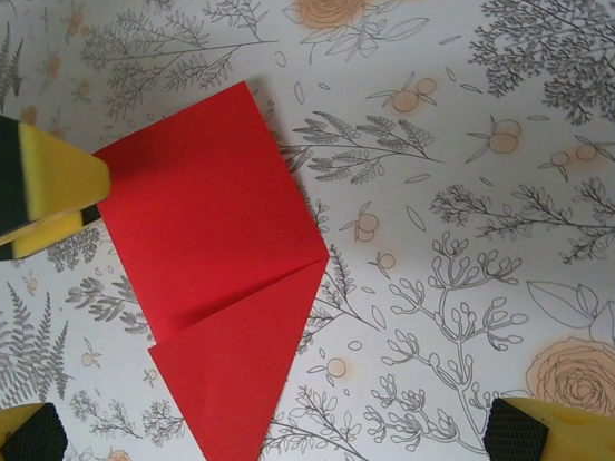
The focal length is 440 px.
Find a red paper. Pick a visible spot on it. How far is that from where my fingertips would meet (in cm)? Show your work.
Where the fingertips would meet: at (276, 421), depth: about 9.3 cm
Red paper: at (221, 249), depth: about 21.6 cm
Ahead = object depth - fingertip depth = 21.6 - 9.3 = 12.3 cm
Right of the fingertips: about -2.6 cm
Down from the fingertips: about -3.8 cm
Distance = sqrt(ahead^2 + right^2 + down^2) = sqrt(12.3^2 + (-2.6)^2 + (-3.8)^2) = 13.1 cm
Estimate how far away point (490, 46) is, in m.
0.19
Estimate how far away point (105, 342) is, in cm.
26.6
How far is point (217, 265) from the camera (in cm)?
21.6
